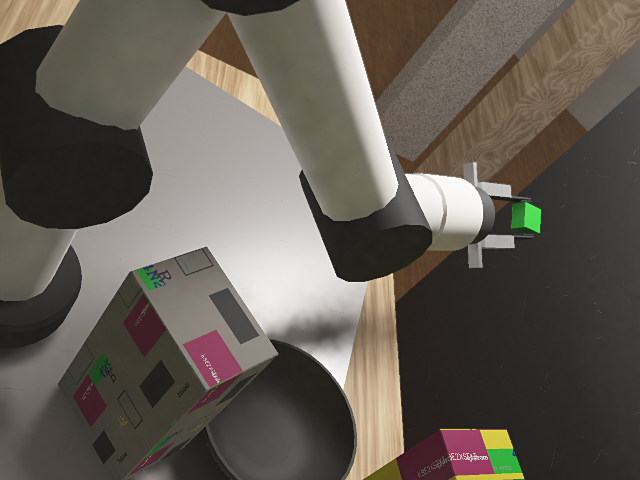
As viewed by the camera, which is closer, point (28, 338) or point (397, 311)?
point (28, 338)

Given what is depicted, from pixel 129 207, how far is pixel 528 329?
67.9 centimetres

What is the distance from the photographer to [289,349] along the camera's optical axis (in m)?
0.699

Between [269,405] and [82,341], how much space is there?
0.177 meters

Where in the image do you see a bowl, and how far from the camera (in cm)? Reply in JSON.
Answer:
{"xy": [286, 424], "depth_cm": 69.1}

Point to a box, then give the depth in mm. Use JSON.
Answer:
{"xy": [163, 361], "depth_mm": 493}

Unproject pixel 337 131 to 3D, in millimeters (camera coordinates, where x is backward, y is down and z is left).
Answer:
(-516, -74, -12)

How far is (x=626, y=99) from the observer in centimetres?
101.7

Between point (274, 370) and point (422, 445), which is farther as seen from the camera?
point (274, 370)

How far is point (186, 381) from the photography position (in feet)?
1.578

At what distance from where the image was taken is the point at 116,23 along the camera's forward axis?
1.338ft

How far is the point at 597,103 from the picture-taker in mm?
3777

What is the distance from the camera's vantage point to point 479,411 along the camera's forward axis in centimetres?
105.7

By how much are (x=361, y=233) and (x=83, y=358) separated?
0.235 m

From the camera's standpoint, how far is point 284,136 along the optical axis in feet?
3.099

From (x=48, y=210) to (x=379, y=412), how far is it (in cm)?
41.6

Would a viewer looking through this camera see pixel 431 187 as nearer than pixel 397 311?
Yes

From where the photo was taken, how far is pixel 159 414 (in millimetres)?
512

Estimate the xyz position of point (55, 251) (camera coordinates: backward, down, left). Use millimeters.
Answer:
(-554, 8, 195)
